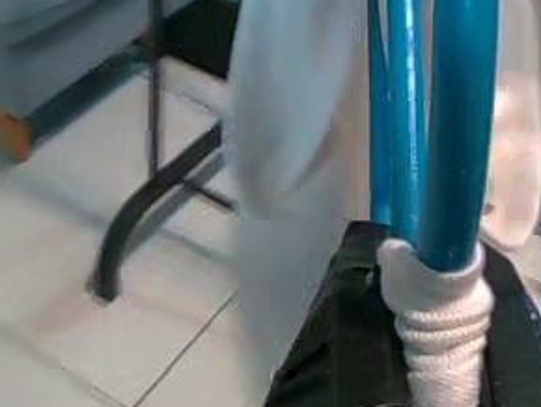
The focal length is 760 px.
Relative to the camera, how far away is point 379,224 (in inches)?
3.81

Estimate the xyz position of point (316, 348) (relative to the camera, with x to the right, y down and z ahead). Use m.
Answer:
(0.005, 0.014, 0.074)

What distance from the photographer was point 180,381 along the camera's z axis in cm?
90.0

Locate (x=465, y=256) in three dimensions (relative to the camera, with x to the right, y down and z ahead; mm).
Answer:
(18, 5, 69)

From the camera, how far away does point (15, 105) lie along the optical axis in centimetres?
98.3

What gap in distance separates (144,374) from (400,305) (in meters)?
0.866

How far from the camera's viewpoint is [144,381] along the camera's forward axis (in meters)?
0.898

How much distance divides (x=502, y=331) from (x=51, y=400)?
2.859ft

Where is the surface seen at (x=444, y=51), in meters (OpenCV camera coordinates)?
(0.015, -0.013, 0.062)

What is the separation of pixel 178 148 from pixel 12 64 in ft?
0.942

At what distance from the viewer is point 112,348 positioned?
923 mm

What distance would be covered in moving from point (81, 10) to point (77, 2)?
3.5 centimetres

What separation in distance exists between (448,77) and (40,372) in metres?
0.903

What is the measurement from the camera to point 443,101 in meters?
0.062

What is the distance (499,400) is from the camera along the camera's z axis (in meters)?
0.067

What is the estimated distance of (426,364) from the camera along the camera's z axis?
0.069 metres

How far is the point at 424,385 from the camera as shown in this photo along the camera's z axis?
0.226 ft
